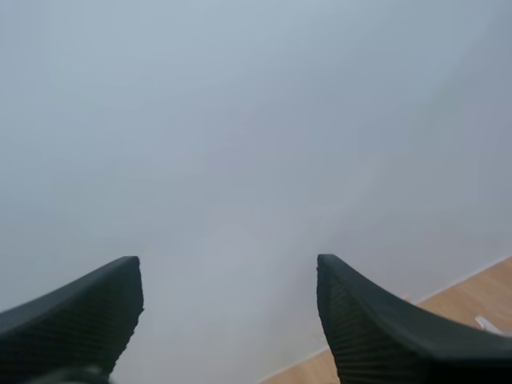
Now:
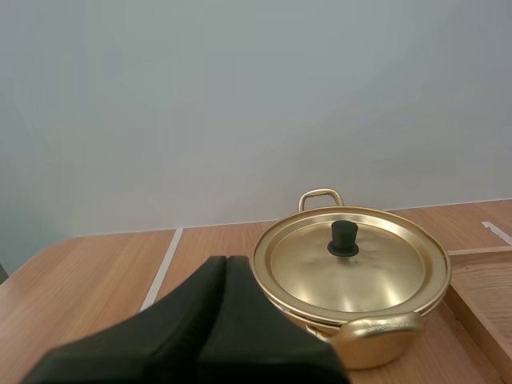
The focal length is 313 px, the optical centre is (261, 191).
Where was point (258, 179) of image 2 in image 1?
[242, 354]
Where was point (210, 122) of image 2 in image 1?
[171, 331]
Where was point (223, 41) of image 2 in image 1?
[157, 261]
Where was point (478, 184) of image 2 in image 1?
[456, 268]
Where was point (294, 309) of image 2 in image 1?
out of view
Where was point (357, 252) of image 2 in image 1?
out of view
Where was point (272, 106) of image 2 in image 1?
[235, 293]
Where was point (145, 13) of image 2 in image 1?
[48, 270]
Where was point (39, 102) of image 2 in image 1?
out of view
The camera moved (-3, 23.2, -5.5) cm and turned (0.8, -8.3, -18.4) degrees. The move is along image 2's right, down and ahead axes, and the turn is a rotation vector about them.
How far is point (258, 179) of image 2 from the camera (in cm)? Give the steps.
Match in image 1: (242, 354)
Lens distortion: small
Without the rotation = (242, 354) rotated by (-0.8, 8.3, 18.4) degrees = (236, 351)
Parallax in y = 351 − 179 = 172 px
Pixels from centre = 351 − 191 = 160 px
Depth = (focal length × move down − pixels from centre × move ahead) / parallax = (313 × 23.2 − 160 × (-5.5)) / 172 = (7261.6 − (-880)) / 172 = 8141.6 / 172 = 47.3 cm
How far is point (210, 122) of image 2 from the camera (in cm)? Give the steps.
Match in image 1: (171, 331)
Lens distortion: small
Without the rotation = (171, 331) rotated by (-0.8, 8.3, 18.4) degrees = (179, 303)
Parallax in y = 303 − 122 = 181 px
Pixels from centre = 303 − 191 = 112 px
Depth = (focal length × move down − pixels from centre × move ahead) / parallax = (313 × 23.2 − 112 × (-5.5)) / 181 = (7261.6 − (-616)) / 181 = 7877.6 / 181 = 43.5 cm
